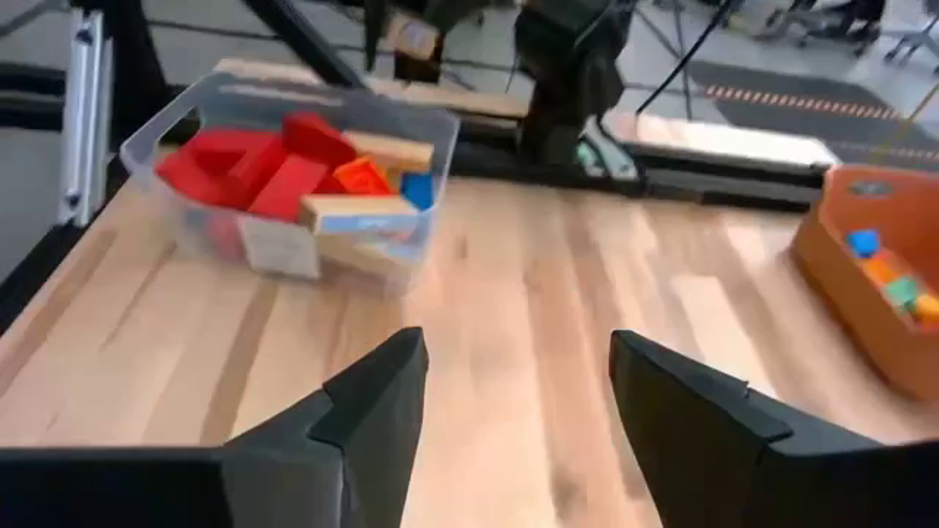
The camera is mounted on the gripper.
Coming at the orange block located at <360, 175> from the side opposite the small green block located at <901, 288>: is that the left or right in the camera image?

left

In a mirrored copy of the camera image, which side of the small green block located at <901, 288> would the orange block located at <360, 175> appear on: right or left?

right

